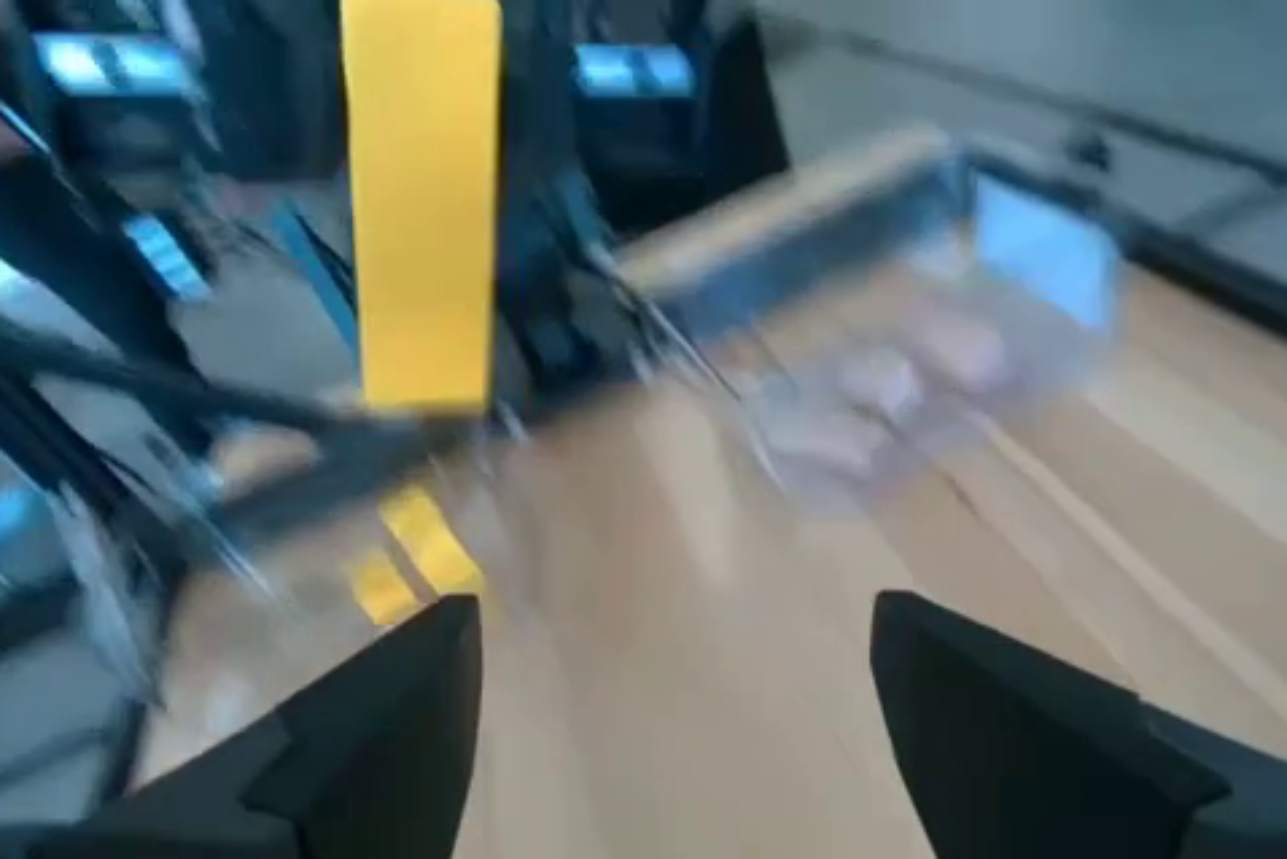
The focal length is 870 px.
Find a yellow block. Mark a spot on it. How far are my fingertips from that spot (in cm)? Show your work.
Where the fingertips would meet: at (692, 624), depth ≈ 10.9 cm
Yellow block: at (424, 44), depth ≈ 15.8 cm
Forward = object depth - fingertip depth = 15.8 - 10.9 = 4.9 cm
Right of the fingertips ≈ -4.4 cm
Down from the fingertips ≈ -9.8 cm
Distance = sqrt(forward^2 + right^2 + down^2) = sqrt(4.9^2 + (-4.4)^2 + (-9.8)^2) = 11.8 cm
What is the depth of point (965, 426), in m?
0.498
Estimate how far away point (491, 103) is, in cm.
16.7
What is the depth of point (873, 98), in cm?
296.5
